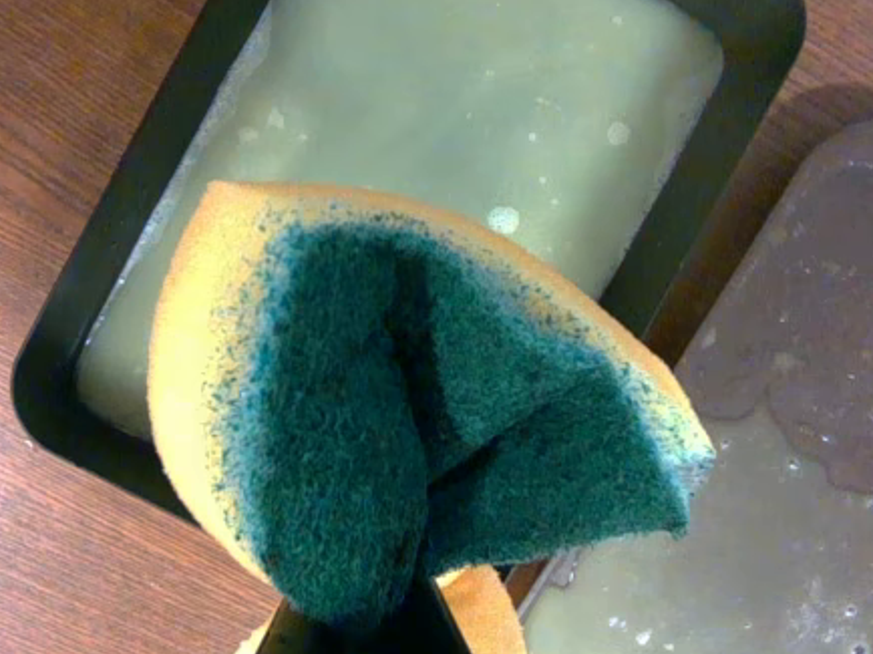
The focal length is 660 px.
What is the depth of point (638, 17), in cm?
26.2
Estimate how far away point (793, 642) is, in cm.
28.3
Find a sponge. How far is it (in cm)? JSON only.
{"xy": [419, 417], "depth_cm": 8.3}
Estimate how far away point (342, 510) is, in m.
0.073
